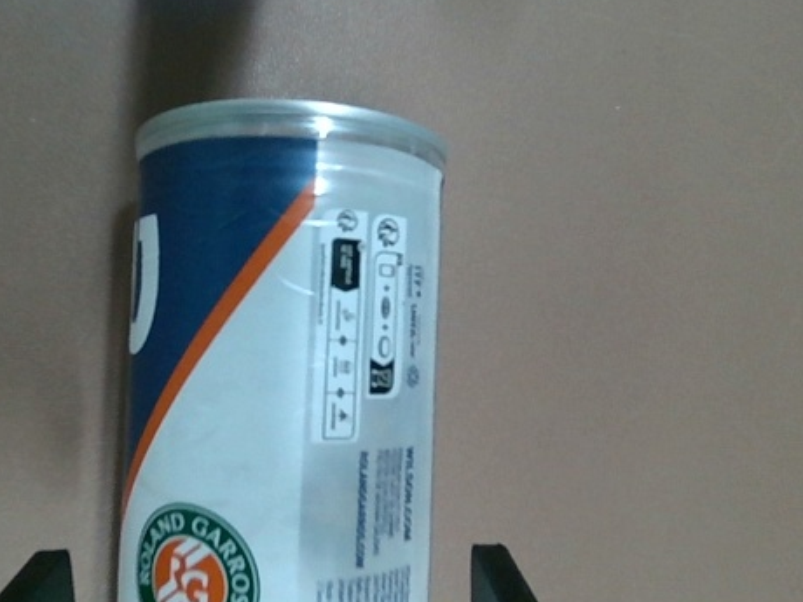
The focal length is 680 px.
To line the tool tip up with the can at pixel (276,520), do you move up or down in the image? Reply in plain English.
Looks like up.
